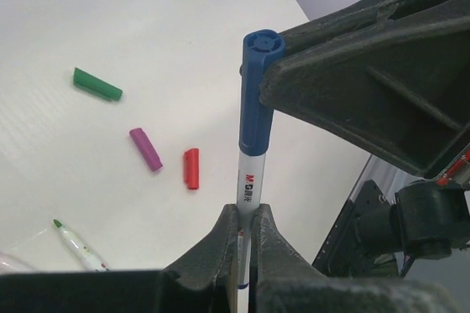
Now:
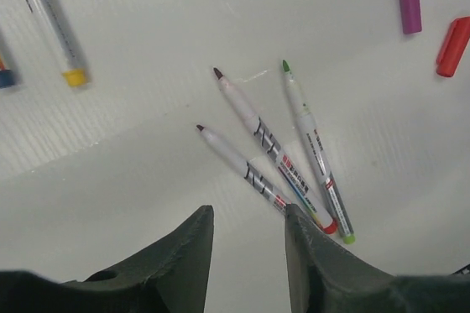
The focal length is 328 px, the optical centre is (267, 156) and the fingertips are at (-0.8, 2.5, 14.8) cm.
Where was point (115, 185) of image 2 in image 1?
out of view
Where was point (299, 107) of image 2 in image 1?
[79, 251]
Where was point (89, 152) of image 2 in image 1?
out of view
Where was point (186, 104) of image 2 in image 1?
out of view
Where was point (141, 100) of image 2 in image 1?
out of view
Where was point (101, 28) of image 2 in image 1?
out of view
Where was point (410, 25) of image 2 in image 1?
[153, 164]
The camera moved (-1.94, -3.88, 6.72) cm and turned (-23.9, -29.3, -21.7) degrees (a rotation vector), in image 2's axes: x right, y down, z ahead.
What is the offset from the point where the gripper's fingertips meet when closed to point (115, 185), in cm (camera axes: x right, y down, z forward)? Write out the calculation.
Match in image 1: out of view, so can't triangulate
Depth by eye ≈ 19.3 cm
Right of the camera = (x − centre x) × depth ÷ focal length = (115 − 267) × 19.3 ÷ 328 = -8.9 cm
Down from the camera = (y − centre y) × depth ÷ focal length = (185 − 156) × 19.3 ÷ 328 = 1.7 cm
Offset = (right, down, depth) − fingertips = (-8.9, 1.7, 19.3) − (-0.8, 2.5, 14.8) = (-8.1, -0.8, 4.5) cm
Between the fingers? no
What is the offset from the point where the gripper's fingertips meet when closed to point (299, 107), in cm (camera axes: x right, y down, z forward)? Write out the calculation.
Match in image 1: (79, 251)
Lens distortion: small
Without the rotation = (79, 251) rotated by (23.9, 29.3, 21.7) degrees = (269, 72)
Shift in y = 72 − 107 = -35 px
Pixels from centre = 72 − 156 = -84 px
Depth = (focal length × move down − pixels from centre × move ahead) ÷ shift = (328 × (-3.88) − (-84) × 6.72) ÷ (-35) = (-1272.64 − (-564.48)) ÷ (-35) = -708.16 ÷ (-35) = 20.2 cm
Right of the camera = (x − centre x) × depth ÷ focal length = (299 − 267) × 20.2 ÷ 328 = 2.0 cm
Down from the camera = (y − centre y) × depth ÷ focal length = (107 − 156) × 20.2 ÷ 328 = -3.0 cm
Offset = (right, down, depth) − fingertips = (2.0, -3.0, 20.2) − (-0.8, 2.5, 14.8) = (2.8, -5.5, 5.4) cm
Between the fingers? no
